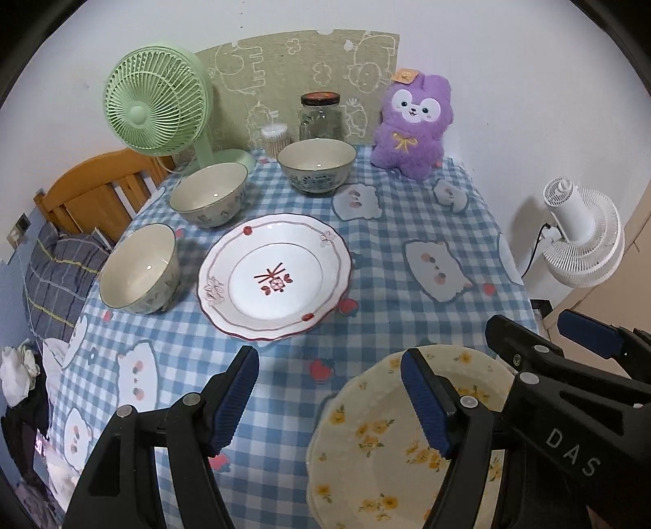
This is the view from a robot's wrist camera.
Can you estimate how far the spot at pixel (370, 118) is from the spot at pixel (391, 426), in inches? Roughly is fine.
Somewhere around 22 inches.
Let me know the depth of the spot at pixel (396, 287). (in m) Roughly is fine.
Approximately 0.29 metres.
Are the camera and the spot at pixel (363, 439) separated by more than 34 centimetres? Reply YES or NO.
NO
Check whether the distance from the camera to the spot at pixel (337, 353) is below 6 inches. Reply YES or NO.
NO
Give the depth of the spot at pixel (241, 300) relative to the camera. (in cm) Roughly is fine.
Roughly 28 centimetres from the viewpoint.
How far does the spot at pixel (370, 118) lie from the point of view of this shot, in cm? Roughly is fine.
That's 45 centimetres.
